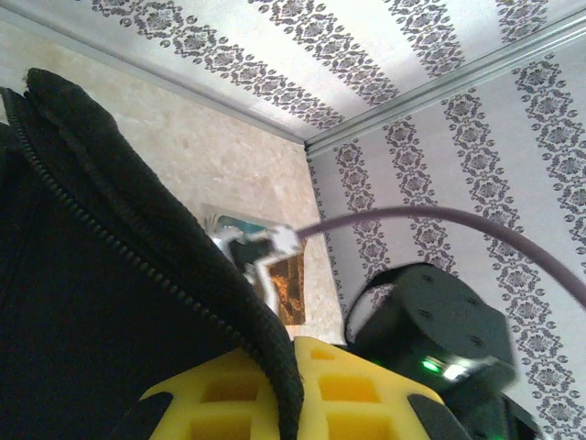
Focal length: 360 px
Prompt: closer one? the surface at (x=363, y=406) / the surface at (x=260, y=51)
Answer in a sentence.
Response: Between the surface at (x=363, y=406) and the surface at (x=260, y=51), the one closer to the camera is the surface at (x=363, y=406).

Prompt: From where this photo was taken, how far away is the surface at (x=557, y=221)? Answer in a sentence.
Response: The z-distance from the camera to the surface at (x=557, y=221) is 64.4 centimeters.

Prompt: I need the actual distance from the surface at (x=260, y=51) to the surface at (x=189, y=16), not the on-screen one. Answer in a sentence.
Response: The estimated distance from the surface at (x=189, y=16) to the surface at (x=260, y=51) is 12.9 centimeters.

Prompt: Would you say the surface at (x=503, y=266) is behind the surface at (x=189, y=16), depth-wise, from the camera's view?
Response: Yes

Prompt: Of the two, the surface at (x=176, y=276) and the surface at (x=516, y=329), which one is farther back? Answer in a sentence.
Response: Ranking the surface at (x=176, y=276) and the surface at (x=516, y=329) by depth, the farther comes out as the surface at (x=516, y=329).

